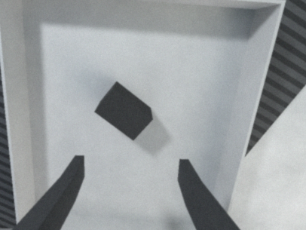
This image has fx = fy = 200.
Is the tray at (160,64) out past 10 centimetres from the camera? yes
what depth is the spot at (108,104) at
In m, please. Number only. 0.192
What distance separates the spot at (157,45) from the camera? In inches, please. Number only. 8.1
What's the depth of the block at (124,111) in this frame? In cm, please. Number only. 19.7
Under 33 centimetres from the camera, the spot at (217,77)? yes
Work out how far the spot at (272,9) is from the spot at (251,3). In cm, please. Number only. 2.0
